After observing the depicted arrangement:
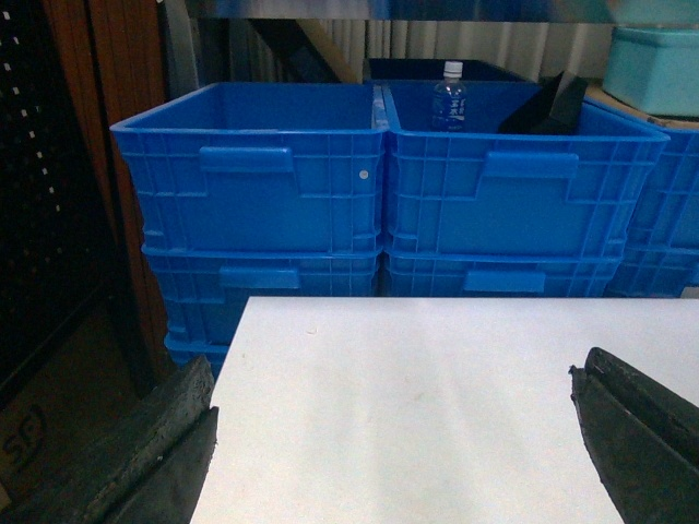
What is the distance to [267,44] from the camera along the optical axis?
124.5 cm

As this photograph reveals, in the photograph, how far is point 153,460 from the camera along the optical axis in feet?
0.242

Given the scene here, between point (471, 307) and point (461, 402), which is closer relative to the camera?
point (461, 402)

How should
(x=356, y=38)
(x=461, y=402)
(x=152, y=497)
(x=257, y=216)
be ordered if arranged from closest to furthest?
(x=152, y=497) < (x=461, y=402) < (x=257, y=216) < (x=356, y=38)

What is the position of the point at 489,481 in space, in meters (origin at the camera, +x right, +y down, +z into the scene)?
(0.104, 0.168, 0.352)

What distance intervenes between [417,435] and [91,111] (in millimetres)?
855

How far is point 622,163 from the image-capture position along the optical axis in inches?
19.86

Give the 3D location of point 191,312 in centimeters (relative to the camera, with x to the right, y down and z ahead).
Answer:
(-23.4, 5.6, 61.6)

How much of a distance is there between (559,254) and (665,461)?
539mm

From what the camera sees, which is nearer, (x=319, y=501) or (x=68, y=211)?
(x=319, y=501)

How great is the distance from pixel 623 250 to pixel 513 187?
18.1 centimetres

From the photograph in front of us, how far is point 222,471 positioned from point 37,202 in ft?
2.196

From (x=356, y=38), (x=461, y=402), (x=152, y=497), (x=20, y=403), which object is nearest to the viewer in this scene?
(x=152, y=497)

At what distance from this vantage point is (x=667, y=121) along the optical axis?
574 millimetres

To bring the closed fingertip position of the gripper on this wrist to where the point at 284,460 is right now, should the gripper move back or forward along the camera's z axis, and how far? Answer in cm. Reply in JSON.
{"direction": "forward", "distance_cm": 26.8}

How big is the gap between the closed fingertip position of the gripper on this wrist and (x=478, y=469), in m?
0.309

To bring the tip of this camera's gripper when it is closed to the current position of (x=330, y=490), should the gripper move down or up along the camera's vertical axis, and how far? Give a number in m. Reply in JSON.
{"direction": "down", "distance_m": 0.149}

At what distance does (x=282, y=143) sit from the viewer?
49.0 centimetres

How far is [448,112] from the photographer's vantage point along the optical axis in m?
0.782

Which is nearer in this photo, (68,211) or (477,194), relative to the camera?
(477,194)

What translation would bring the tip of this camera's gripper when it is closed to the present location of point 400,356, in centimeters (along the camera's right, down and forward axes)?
(3.6, 6.9, 38.3)

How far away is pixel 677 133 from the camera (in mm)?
525

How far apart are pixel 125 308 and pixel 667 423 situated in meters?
1.125

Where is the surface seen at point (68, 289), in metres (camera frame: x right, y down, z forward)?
(-0.562, 0.034, 0.847)

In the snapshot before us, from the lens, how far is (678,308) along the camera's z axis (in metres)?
0.564

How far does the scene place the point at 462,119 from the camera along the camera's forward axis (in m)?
0.800

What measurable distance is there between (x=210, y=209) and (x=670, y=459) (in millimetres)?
524
